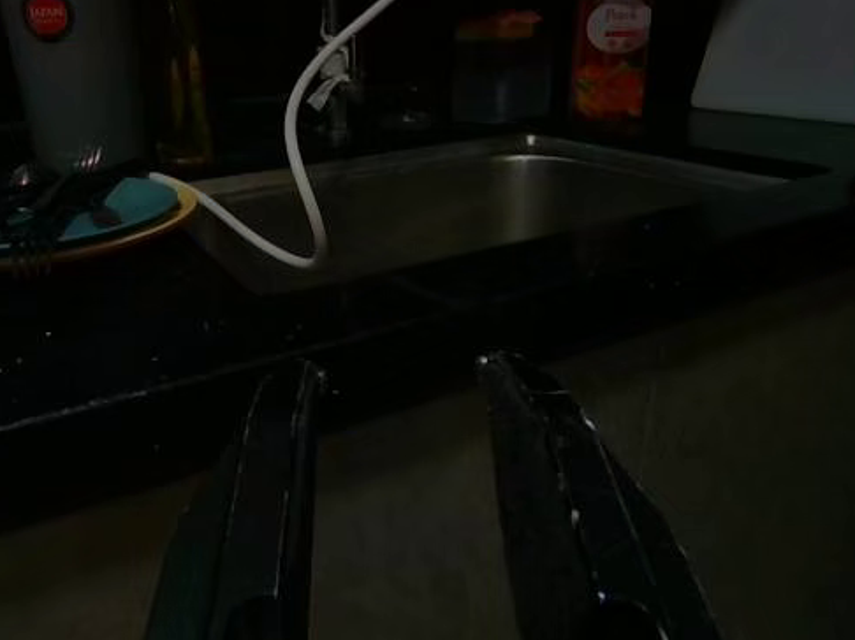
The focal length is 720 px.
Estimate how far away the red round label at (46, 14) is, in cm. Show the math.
Physical size ≈ 4.0 cm
Edge pixels: (23, 14), (71, 14)
Size in the image = 71 - 23 = 48 px
Depth = focal length × physical size / size in the image = 720 × 4.0 / 48 = 60.0 cm
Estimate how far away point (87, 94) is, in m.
0.652
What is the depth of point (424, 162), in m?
0.867
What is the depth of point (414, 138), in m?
0.886
